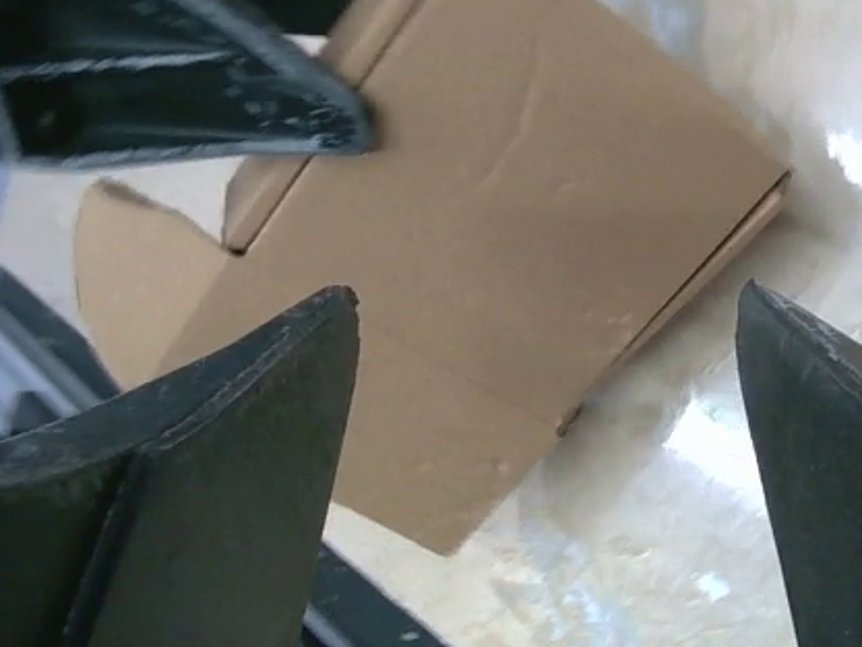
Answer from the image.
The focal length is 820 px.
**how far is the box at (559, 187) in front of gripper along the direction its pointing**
2.1 inches.

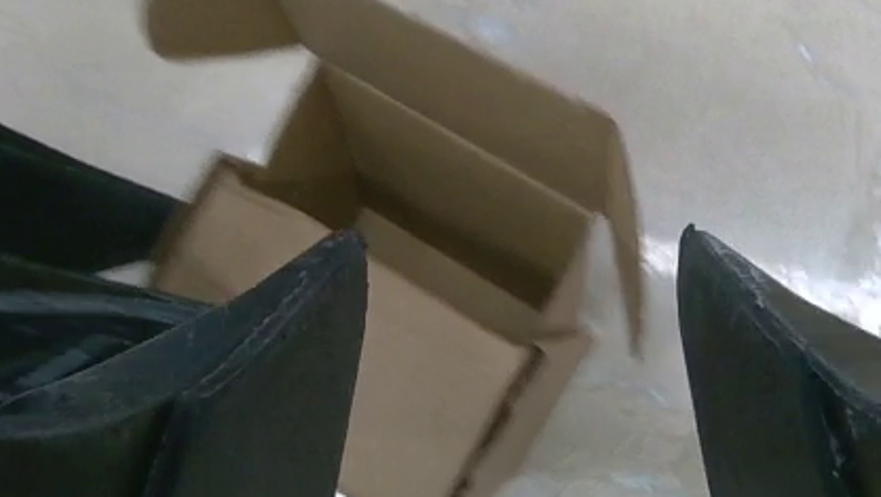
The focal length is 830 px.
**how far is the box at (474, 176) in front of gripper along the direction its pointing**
2.9 inches.

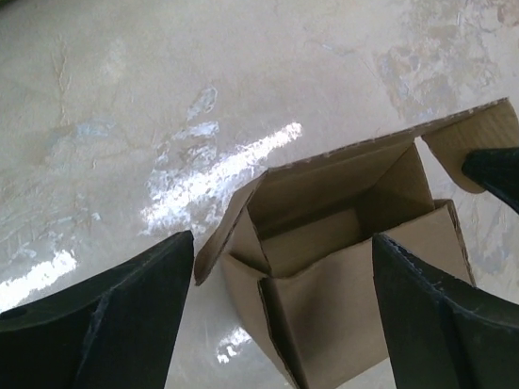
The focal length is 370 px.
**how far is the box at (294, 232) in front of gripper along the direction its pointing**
2.9 inches.

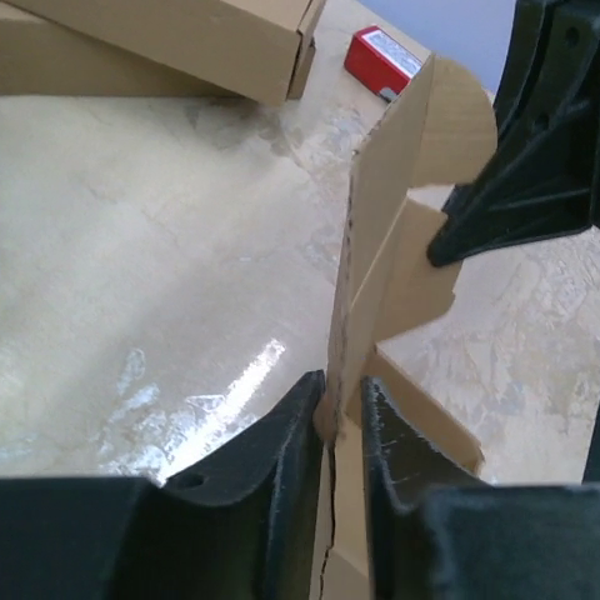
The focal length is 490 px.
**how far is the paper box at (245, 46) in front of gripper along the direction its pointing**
11.5 inches.

